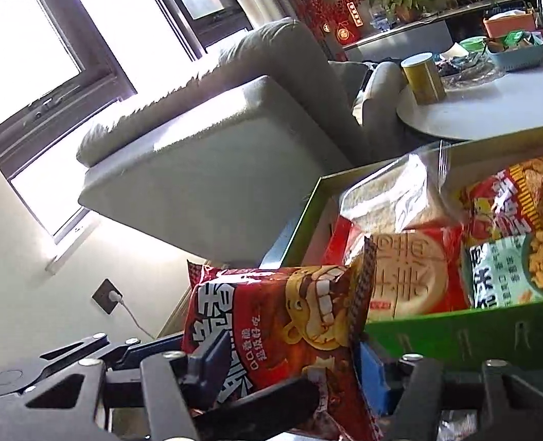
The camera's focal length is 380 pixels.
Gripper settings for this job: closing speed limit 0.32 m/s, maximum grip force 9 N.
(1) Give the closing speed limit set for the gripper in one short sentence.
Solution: The closing speed limit is 0.32 m/s.
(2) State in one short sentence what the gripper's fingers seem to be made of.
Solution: The fingers seem to be made of black plastic or rubber.
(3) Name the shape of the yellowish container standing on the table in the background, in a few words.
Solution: Roughly cylindrical
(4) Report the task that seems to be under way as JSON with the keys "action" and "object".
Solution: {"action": "moving with a gripper", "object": "red snack packet"}
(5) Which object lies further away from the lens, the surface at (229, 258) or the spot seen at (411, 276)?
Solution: The surface at (229, 258).
